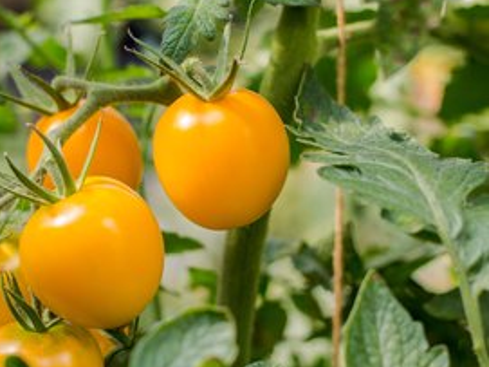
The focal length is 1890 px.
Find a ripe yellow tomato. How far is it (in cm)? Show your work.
Pixel: (94, 254)
Opposite edges: (69, 319), (121, 183)
Size in pixels = sqrt((121 - 69)**2 + (319 - 183)**2) = 146 px
Real size ~ 4.3 cm
Depth = focal length * real size / size in pixels = 1890 * 4.3 / 146 = 55.7 cm
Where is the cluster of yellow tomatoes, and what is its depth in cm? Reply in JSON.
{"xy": [105, 237], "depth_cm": 55.4}
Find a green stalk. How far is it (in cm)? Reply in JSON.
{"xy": [289, 46], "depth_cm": 63.6}
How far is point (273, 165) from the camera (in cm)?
58.5
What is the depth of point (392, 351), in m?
0.506
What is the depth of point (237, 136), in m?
0.573
